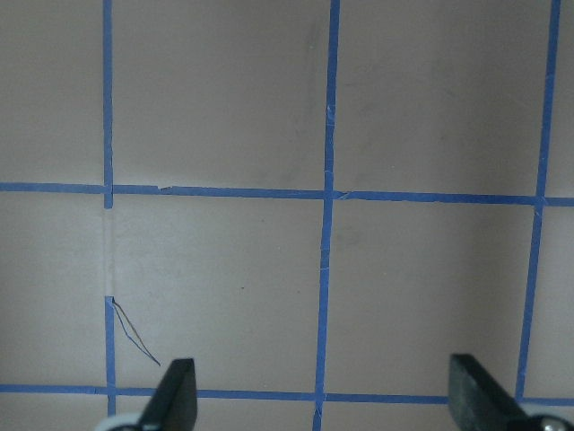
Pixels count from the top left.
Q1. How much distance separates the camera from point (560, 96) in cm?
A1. 45.3 cm

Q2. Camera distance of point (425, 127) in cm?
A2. 45.8 cm

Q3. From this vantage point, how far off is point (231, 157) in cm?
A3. 46.2 cm

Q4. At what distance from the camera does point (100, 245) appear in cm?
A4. 47.4 cm

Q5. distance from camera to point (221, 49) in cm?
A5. 44.8 cm

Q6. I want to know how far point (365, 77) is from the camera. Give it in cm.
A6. 45.1 cm

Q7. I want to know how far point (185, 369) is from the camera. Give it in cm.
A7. 13.5 cm

